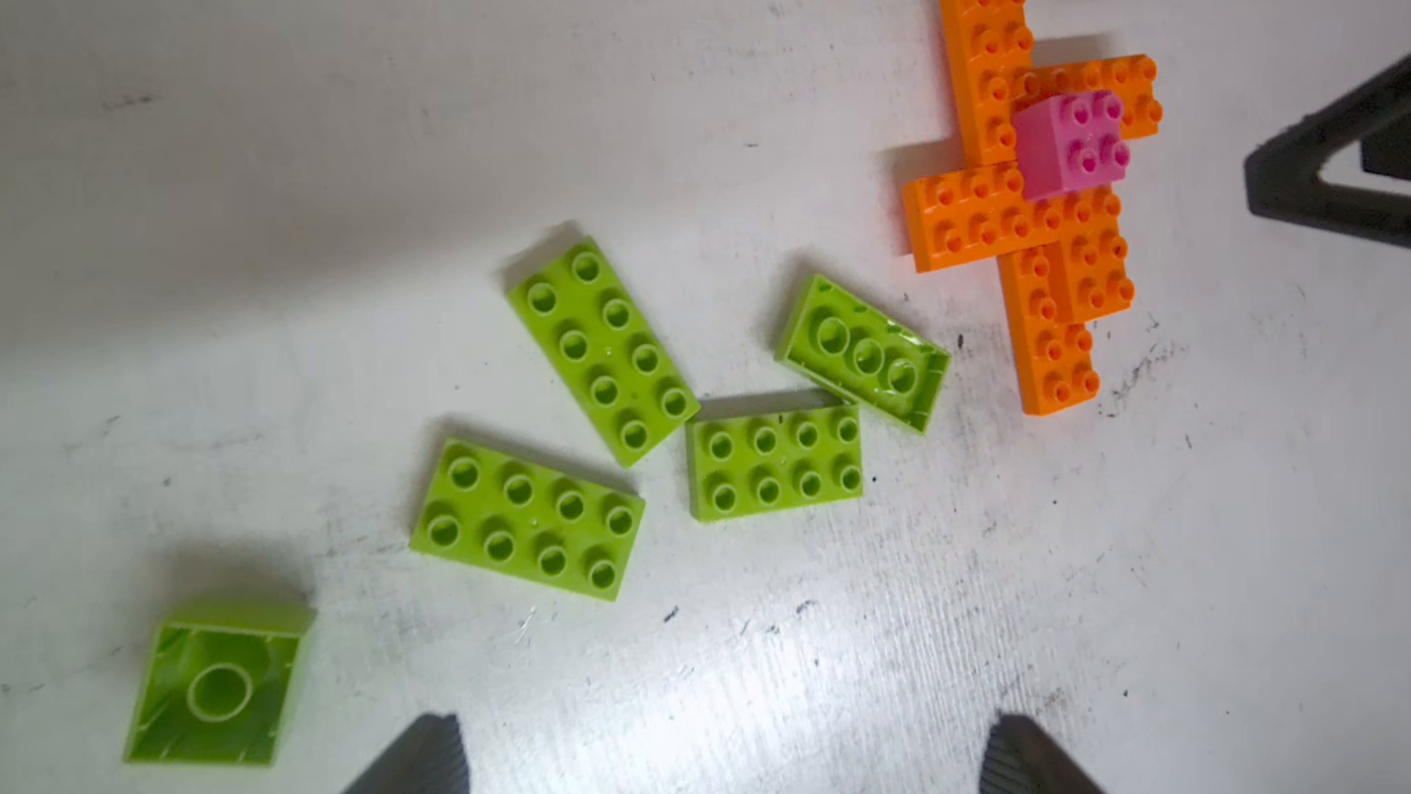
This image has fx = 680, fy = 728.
1. What is the true length of the green bricks at (531, 520), not its size in pixels? Answer in a sentence.
I'd say 62mm.
2. distance from camera to the green bricks at (531, 520)? Tell me briefly.
Close to 202mm.
3. distance the small square green brick at (218, 687) and the green bricks at (531, 520)
Tell me briefly.
Somewhere around 82mm.
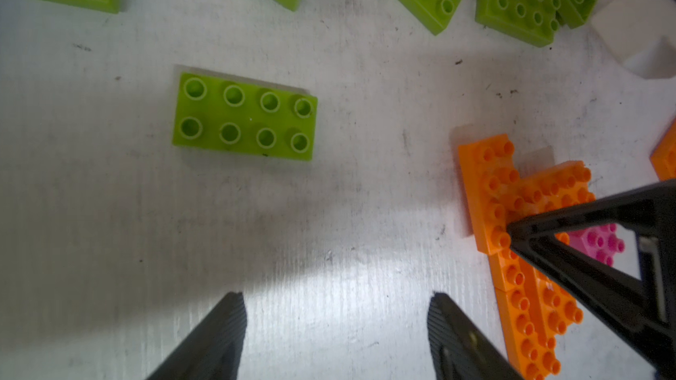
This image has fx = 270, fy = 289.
4. What is the true length of the single lime brick at (245, 115), not its size in pixels? Answer in a sentence.
I'd say 62mm.
5. distance from camera to the single lime brick at (245, 115)? Tell me briefly.
Close to 126mm.
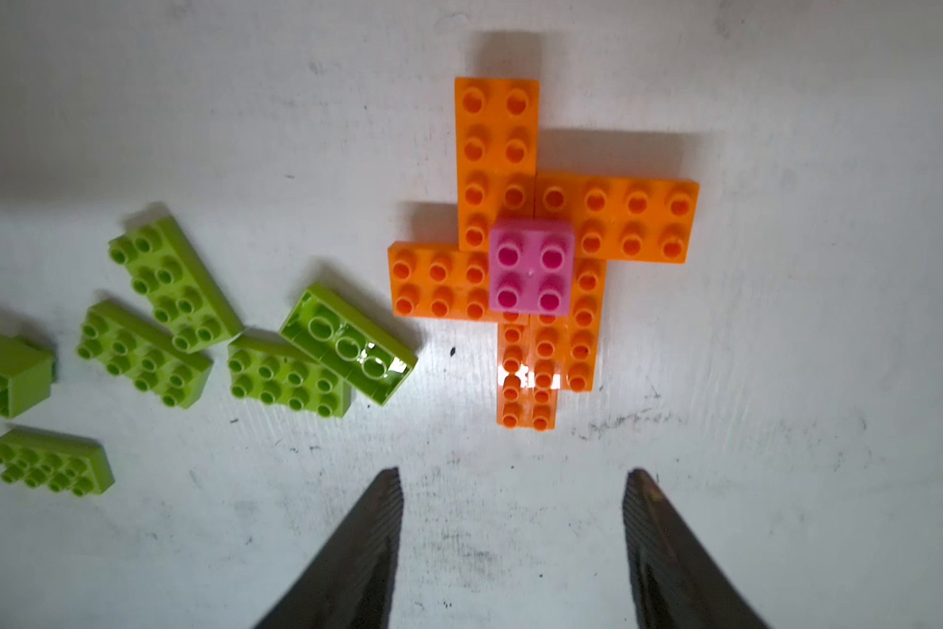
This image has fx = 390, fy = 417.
6. distance from camera to the orange bricks at (497, 148)? Tell me briefly.
Close to 148mm.
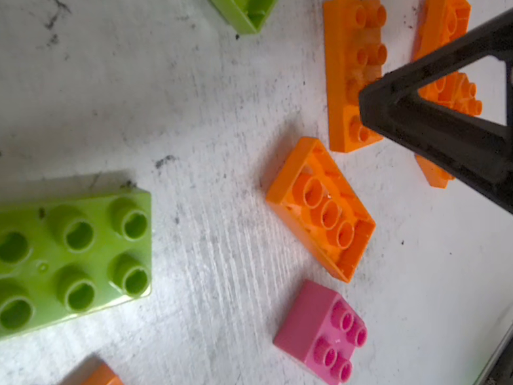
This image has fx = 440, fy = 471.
7. distance from camera to the lime-green bricks at (15, 273)? Tell me briefly.
Close to 110mm.
